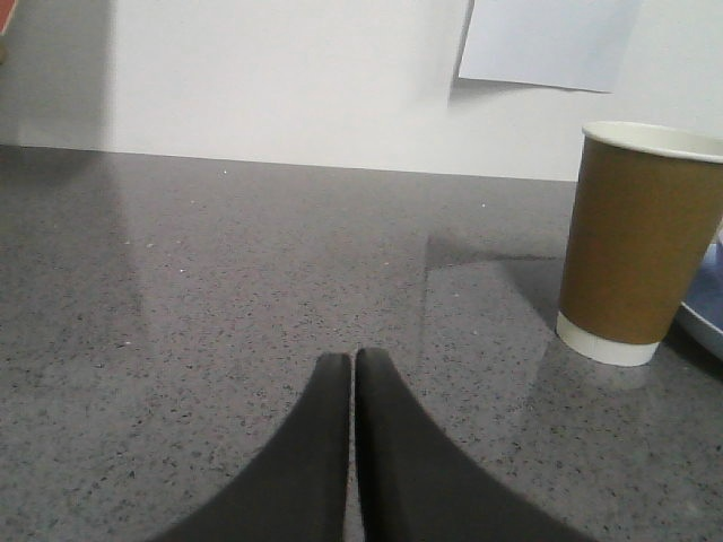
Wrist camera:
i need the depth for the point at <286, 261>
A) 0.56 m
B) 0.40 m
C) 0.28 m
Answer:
B
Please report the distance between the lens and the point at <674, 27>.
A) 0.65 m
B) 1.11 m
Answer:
A
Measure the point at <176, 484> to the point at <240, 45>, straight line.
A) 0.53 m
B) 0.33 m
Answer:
A
